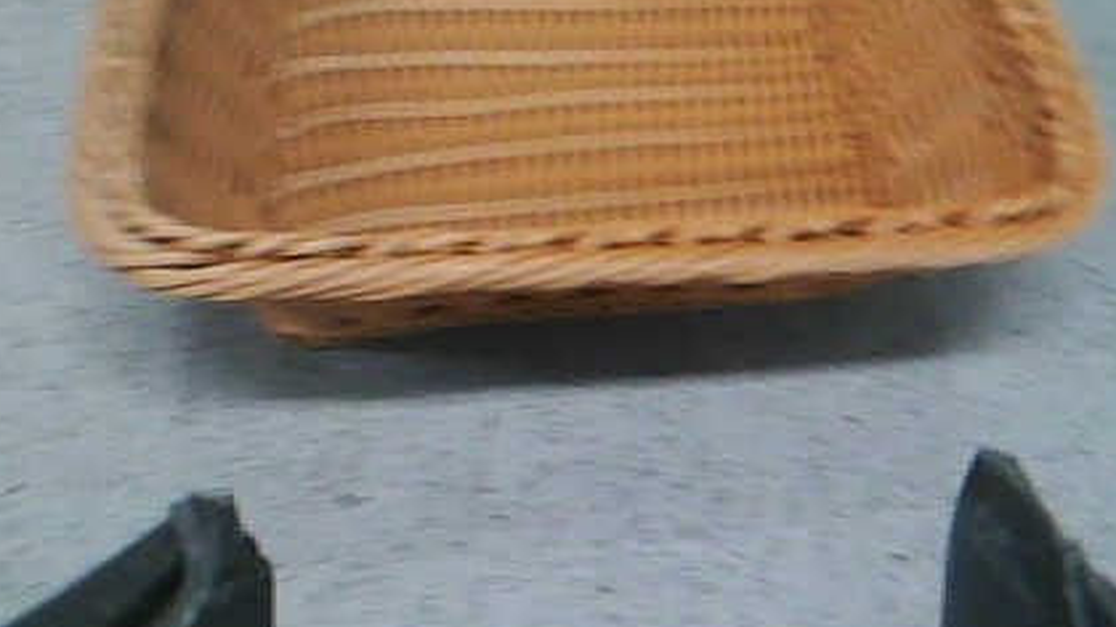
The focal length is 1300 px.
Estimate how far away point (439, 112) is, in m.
0.381
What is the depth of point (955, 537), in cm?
11.3
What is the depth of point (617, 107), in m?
0.387
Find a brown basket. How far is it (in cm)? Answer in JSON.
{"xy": [492, 25], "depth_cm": 40.4}
